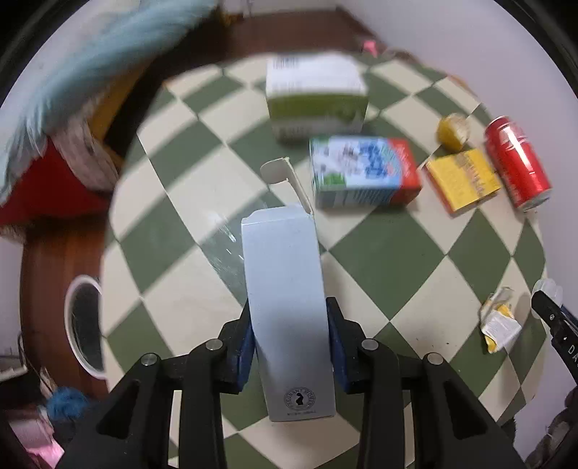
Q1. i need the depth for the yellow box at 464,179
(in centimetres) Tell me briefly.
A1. Approximately 16.9 centimeters.

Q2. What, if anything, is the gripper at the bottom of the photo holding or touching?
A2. It appears to be holding a tall white object between its black fingers.

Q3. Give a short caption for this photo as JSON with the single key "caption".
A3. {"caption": "A gripper over a checkered table with small packages on it"}

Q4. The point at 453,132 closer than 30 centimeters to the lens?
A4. yes

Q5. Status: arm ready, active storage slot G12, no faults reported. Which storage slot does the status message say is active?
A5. Slot G12

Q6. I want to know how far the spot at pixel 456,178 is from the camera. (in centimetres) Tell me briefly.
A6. I'd estimate 16.9 centimeters.

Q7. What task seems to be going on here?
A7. A robot seems to be picking up or placing an item on a table.

